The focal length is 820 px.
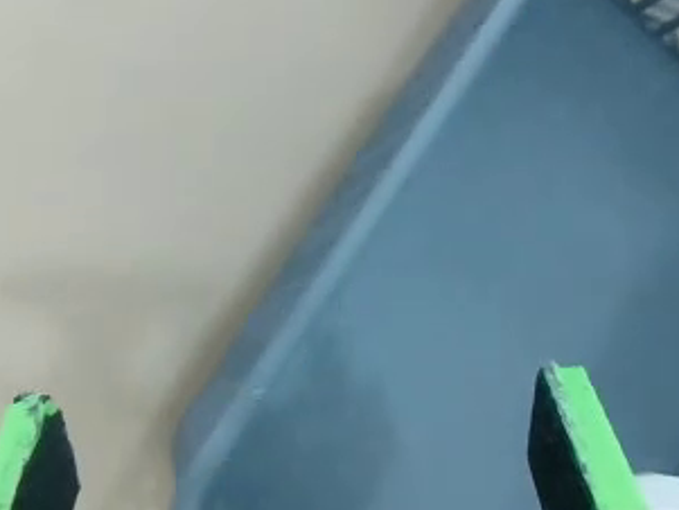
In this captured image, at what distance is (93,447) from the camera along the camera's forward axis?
10.97 inches

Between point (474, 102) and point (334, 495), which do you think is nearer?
point (334, 495)

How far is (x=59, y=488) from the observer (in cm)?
12.5

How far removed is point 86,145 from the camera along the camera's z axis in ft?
0.94

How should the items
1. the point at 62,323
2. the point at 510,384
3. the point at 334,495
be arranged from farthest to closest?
1. the point at 510,384
2. the point at 334,495
3. the point at 62,323

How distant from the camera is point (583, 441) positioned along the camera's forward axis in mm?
113

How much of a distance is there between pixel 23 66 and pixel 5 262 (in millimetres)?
72

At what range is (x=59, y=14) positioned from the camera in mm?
288

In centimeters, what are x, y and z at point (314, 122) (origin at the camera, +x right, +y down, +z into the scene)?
(-0.9, -5.1, 31.4)

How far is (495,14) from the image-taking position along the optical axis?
20.3cm

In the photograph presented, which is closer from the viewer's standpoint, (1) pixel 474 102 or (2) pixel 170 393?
(2) pixel 170 393

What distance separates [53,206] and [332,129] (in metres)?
0.11

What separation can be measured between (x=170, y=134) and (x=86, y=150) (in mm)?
31

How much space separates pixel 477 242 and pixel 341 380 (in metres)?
0.08

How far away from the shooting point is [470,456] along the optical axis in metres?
0.32

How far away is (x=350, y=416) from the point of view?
12.17 inches

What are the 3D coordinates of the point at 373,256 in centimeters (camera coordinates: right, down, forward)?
(1.3, 0.0, 31.8)

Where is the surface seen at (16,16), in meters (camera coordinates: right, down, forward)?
(-0.120, -0.088, 0.283)

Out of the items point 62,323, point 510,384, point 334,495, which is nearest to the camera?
point 62,323

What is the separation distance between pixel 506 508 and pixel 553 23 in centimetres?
21.2

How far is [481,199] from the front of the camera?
334mm

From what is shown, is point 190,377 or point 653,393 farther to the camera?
point 653,393

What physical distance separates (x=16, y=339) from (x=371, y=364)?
0.432ft
